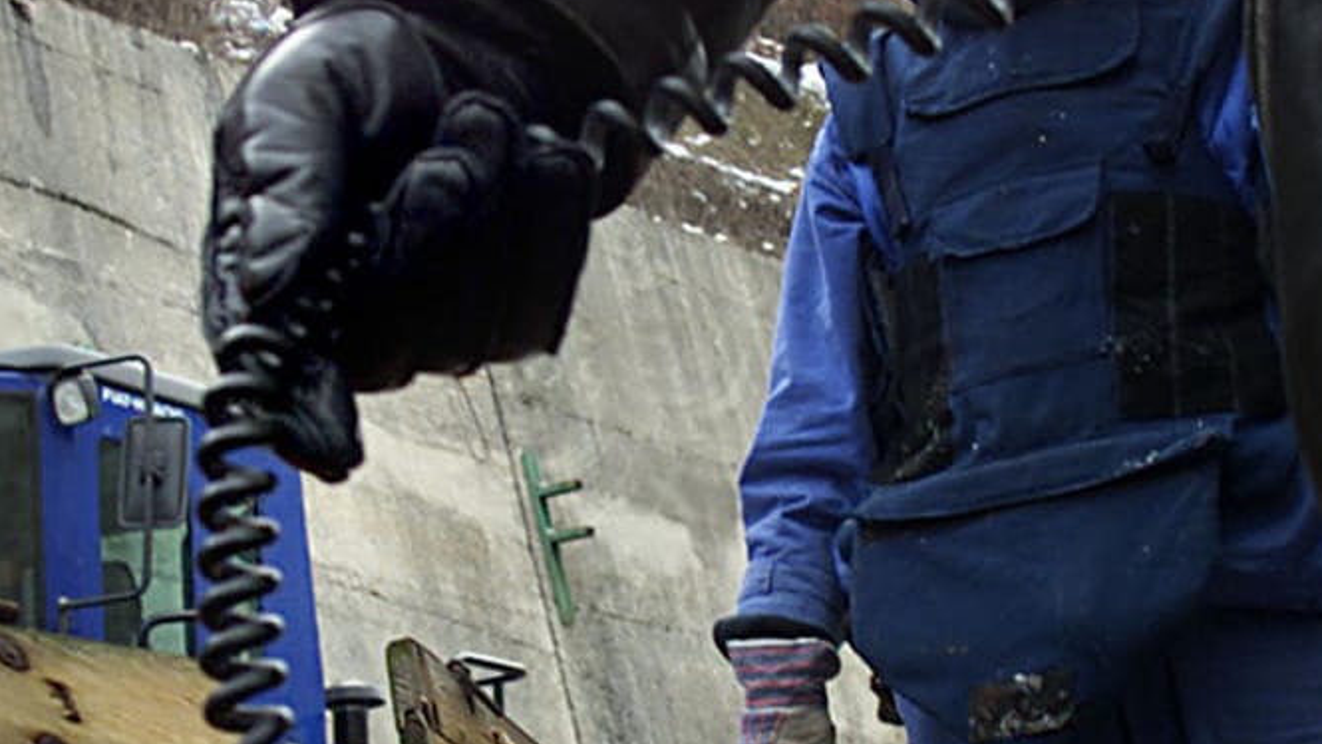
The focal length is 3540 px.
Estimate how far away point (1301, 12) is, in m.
1.575
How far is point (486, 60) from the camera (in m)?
1.492
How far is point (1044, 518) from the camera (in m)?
3.104
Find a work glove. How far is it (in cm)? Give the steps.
Pixel: (390, 213)
Edge pixels: (305, 470), (462, 0)
Size in pixels = √((462 - 305)² + (470 - 0)²) = 496 px
Real size ≈ 19.9 cm
Distance = focal length × real size / size in pixels = 3540 × 19.9 / 496 = 142.0 cm
